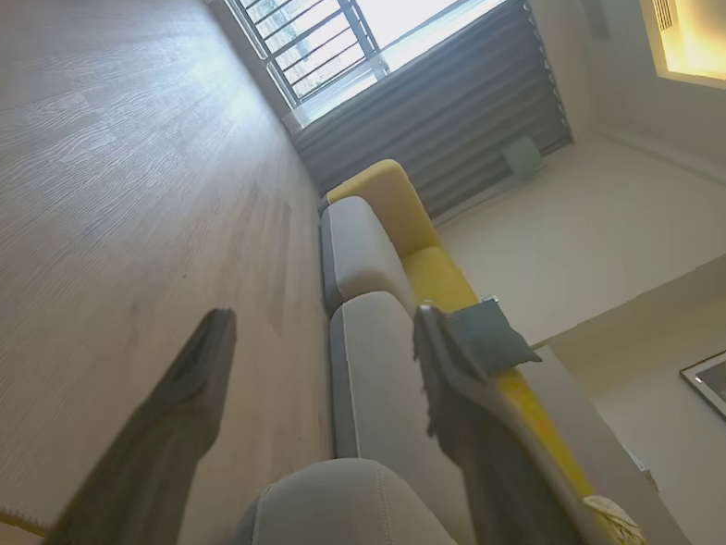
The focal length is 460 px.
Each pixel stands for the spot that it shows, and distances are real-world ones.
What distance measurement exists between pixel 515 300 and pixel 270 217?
156.9 centimetres

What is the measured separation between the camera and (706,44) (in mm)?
2505

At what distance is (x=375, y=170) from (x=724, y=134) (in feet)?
6.509

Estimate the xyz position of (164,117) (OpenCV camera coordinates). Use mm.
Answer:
(-667, -520, 1470)

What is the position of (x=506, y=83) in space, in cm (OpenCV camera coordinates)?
(108.3, -143.7, 348.5)

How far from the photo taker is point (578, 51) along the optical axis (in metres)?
3.305

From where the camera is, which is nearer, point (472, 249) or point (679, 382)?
point (679, 382)

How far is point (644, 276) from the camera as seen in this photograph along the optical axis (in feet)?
7.953

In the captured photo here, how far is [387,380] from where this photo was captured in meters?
1.455

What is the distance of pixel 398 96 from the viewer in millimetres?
3459

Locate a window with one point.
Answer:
(377,1)

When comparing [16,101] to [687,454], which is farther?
[687,454]

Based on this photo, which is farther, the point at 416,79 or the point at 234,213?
the point at 416,79

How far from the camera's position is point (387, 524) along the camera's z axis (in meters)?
0.649

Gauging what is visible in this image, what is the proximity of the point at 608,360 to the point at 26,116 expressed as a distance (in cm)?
265.4

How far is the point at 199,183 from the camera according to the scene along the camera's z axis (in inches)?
57.97

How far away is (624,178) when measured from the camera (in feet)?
10.206

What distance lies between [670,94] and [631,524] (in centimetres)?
250.0
